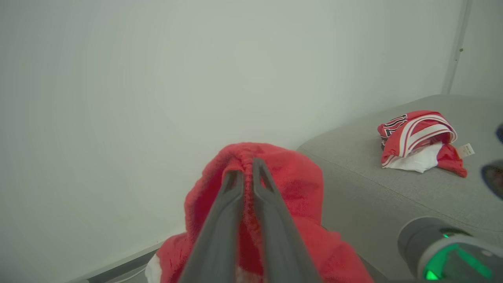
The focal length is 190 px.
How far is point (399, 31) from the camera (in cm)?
89.7
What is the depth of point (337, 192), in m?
0.52
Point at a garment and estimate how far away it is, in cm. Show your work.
Position in the image: (418, 135)
Endpoints: (420, 172), (426, 110)
Apparent span = sqrt((426 - 420)^2 + (172 - 110)^2) = 62 px
Physical span ≈ 14.2 cm
Depth = focal length * physical span / apparent span = 190 * 14.2 / 62 = 43.5 cm
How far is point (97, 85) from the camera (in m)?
0.44
